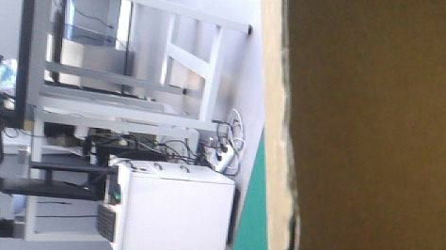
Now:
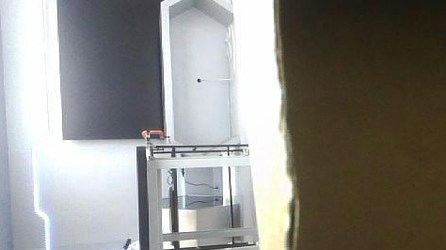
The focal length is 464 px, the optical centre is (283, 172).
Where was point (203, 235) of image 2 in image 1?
[88, 74]
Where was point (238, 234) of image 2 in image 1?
[129, 84]
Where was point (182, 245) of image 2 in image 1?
[62, 80]
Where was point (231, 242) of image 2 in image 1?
[120, 91]
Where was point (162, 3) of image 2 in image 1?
out of view
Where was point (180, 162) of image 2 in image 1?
out of view
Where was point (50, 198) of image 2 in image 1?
out of view
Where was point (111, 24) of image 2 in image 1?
out of view
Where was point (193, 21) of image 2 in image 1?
out of view
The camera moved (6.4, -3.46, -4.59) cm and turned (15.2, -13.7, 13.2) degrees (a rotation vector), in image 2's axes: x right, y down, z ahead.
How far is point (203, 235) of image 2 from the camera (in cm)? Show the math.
In image 1: (88, 74)
Lens distortion: small
With the camera's turn undone = (88, 74) rotated by (-15.2, 13.7, -13.2) degrees = (208, 232)
Parallax in x = 208 - 203 = 5 px, too small to triangulate
Depth ≈ 355.2 cm
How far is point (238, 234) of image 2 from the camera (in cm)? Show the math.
In image 1: (129, 84)
Lens distortion: small
With the camera's turn undone = (129, 84) rotated by (-15.2, 13.7, -13.2) degrees = (244, 232)
Parallax in x = 244 - 238 = 6 px, too small to triangulate
Depth ≈ 358.5 cm
